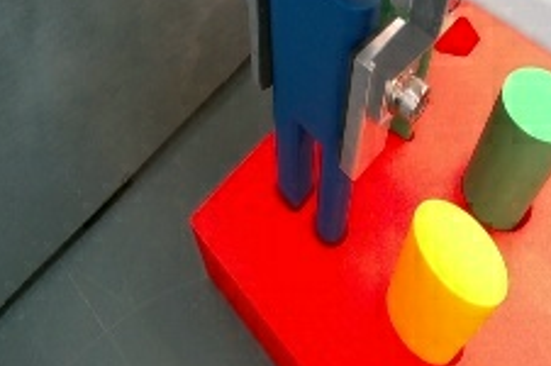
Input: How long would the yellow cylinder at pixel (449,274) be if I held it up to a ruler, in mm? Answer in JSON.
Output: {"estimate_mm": 53}
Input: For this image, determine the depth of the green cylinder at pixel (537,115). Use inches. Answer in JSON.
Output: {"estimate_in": 6.0}
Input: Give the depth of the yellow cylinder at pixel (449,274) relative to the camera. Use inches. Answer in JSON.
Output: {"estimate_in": 4.9}
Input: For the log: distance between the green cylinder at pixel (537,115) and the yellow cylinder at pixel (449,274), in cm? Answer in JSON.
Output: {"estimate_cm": 7.1}
